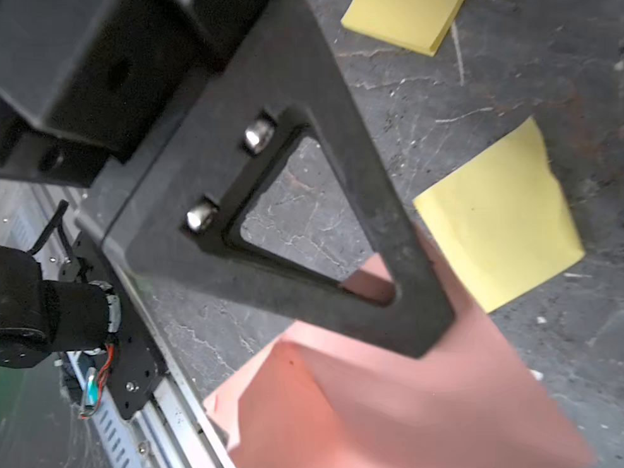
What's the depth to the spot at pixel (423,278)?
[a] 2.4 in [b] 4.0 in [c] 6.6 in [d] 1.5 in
[b] 4.0 in
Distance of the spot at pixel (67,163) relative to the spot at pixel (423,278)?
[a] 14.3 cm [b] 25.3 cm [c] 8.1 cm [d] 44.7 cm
[c] 8.1 cm
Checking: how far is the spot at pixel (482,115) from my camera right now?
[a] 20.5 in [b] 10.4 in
[b] 10.4 in
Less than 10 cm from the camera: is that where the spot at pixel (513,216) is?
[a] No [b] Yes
[a] No
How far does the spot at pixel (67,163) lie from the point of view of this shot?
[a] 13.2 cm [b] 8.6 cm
[b] 8.6 cm
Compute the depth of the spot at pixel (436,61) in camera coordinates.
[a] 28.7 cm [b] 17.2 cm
[a] 28.7 cm
